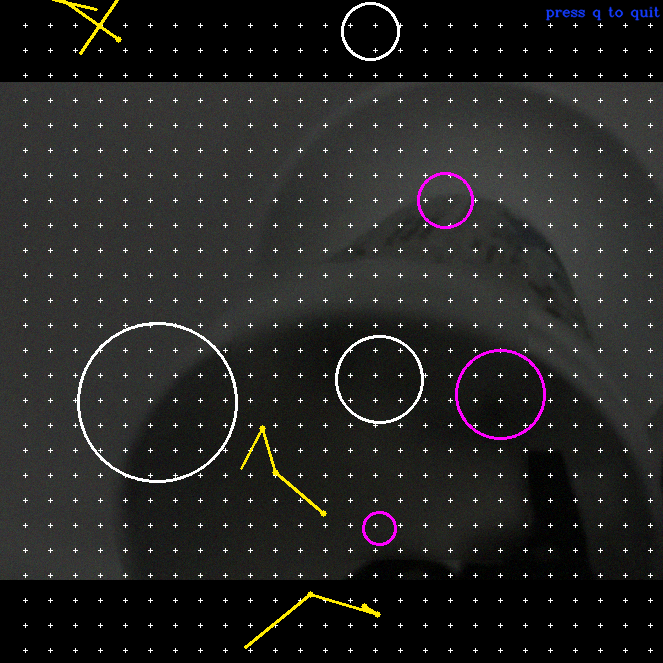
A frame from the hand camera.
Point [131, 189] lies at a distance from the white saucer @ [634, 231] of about 6in.
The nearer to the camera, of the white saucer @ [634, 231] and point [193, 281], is the white saucer @ [634, 231].
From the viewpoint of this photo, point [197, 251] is 11in away.
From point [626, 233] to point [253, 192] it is 4in.
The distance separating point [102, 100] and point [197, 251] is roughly 2in.
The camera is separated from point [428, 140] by 9in.
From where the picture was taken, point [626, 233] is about 9in away.
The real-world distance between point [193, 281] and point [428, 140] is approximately 3in.
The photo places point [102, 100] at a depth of 10in.
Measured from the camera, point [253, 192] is 10in away.
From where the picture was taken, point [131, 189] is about 11in away.
